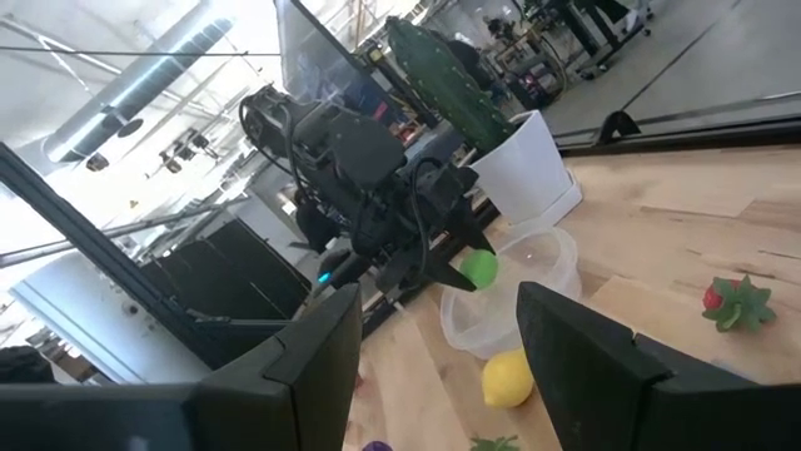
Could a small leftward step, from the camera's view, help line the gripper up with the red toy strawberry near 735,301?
No.
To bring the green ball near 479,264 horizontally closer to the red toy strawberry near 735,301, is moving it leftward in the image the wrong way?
Yes.
